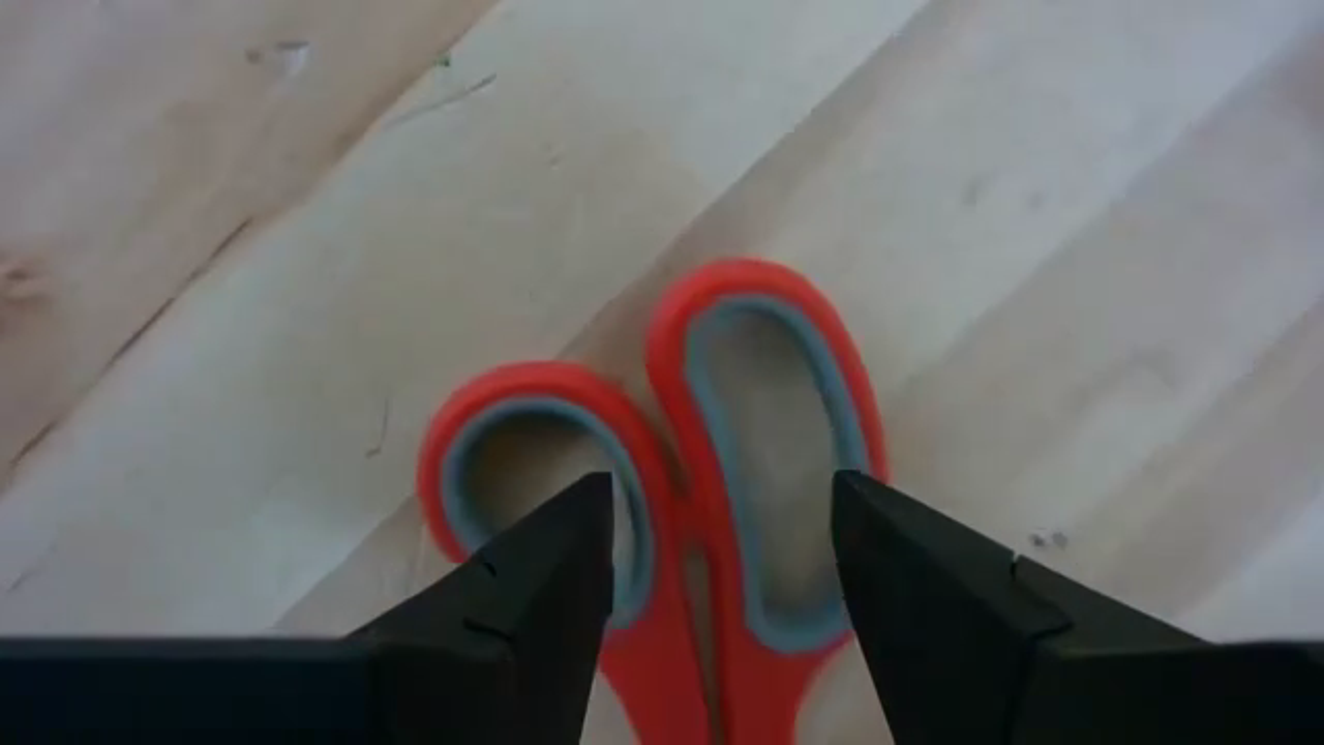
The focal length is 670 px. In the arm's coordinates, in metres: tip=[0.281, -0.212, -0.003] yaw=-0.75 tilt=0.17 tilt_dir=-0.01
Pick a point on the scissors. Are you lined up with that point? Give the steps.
Scissors: pixel (774, 644)
Spot straight below the gripper: (726, 487)
Error right in the image ≈ 0.009 m
Error up in the image ≈ -0.029 m
Image right, in the arm's axes = (cos(yaw), sin(yaw)) = (cos(-0.75), sin(-0.75)) = (0.732, -0.682)
Image up, in the arm's axes = (-sin(yaw), cos(yaw)) = (0.682, 0.732)
Move = error right * image right + error up * image up = 0.009 * (0.732, -0.682) + (-0.029) * (0.682, 0.732) = (-0.013, -0.027) m
Goal = tip + move = (0.281, -0.212) + (-0.013, -0.027) = (0.268, -0.239) m
Distance to move = sqrt((-0.013)^2 + (-0.027)^2) = 0.030 m
Lined up (within 0.02 m)? 0.030 >= 0.02, so no
